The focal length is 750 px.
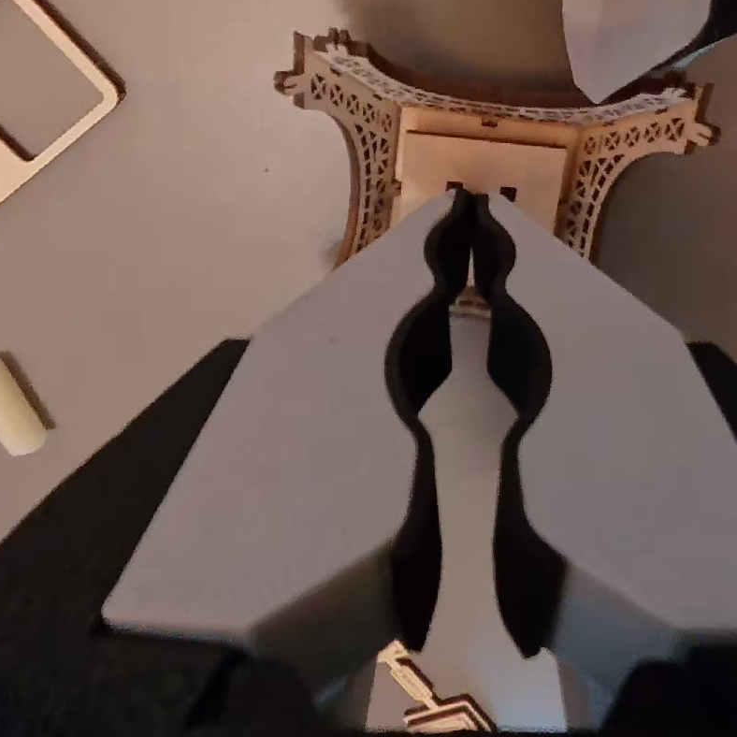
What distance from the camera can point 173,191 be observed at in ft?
0.552

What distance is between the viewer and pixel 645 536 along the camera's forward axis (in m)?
0.072

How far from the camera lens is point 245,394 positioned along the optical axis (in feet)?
0.302

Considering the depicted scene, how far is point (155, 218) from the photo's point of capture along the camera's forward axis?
0.173m

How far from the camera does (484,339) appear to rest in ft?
0.592

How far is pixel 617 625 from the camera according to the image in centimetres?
6.7

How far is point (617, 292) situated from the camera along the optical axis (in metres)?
0.102

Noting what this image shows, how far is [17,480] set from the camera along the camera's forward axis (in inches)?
9.13

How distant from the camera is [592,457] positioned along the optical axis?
79 millimetres
